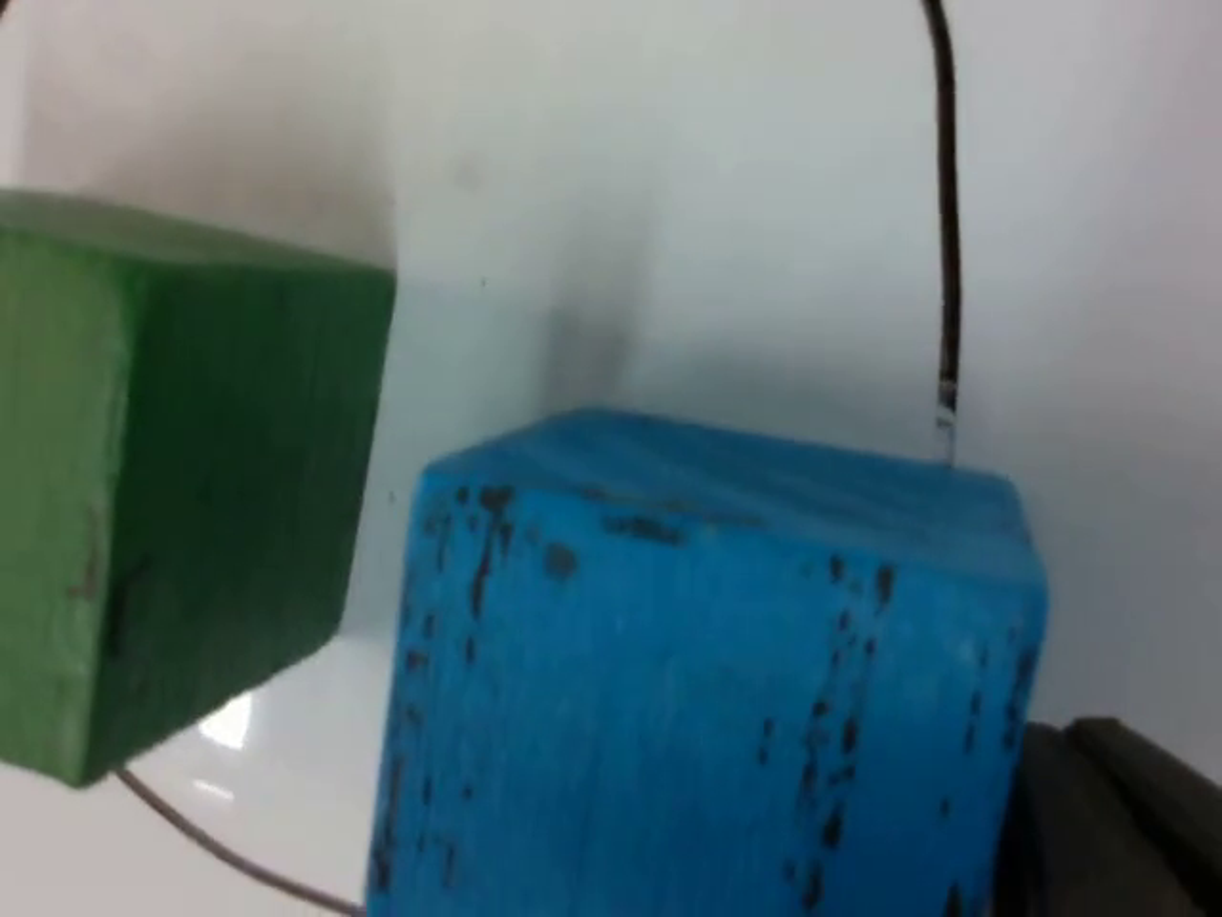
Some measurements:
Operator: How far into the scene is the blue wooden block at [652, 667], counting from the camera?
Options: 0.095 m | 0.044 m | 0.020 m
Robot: 0.095 m
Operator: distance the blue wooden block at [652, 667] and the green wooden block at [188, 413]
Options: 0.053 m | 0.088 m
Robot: 0.053 m
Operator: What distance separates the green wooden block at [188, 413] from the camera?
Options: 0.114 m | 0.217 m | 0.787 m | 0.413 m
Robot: 0.114 m
